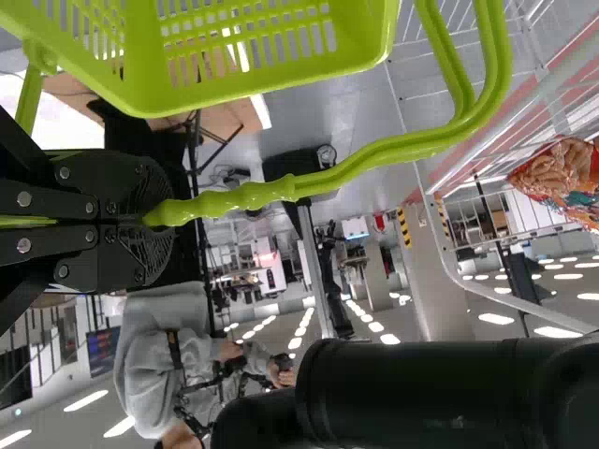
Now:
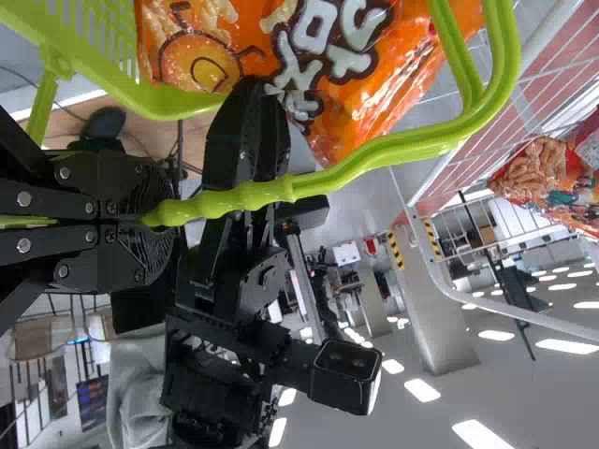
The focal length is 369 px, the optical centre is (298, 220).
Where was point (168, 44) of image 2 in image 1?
moved
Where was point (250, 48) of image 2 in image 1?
moved
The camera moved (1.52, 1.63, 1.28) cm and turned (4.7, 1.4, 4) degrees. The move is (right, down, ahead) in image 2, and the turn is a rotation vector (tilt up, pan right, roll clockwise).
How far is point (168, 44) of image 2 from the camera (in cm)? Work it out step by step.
Same point in image 1: it moved, so can't triangulate
Estimated depth ~ 21.2 cm
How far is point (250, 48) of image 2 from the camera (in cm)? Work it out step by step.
Same point in image 1: it moved, so can't triangulate
Estimated depth ~ 20.5 cm
